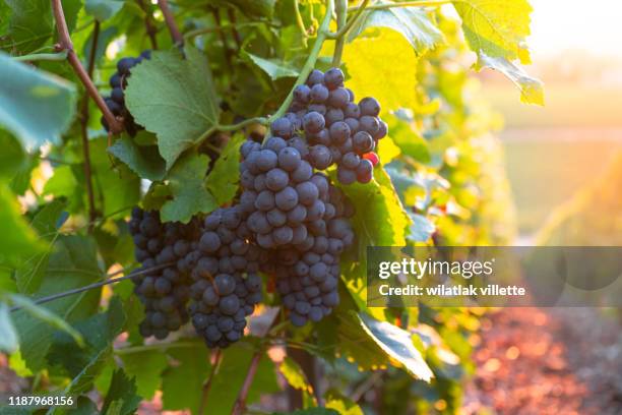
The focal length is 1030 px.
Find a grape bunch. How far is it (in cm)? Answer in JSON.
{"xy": [296, 220], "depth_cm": 63.3}
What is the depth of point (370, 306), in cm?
74.6
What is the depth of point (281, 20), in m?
0.782
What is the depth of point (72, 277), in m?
0.792
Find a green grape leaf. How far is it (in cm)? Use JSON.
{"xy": [373, 229], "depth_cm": 70.0}
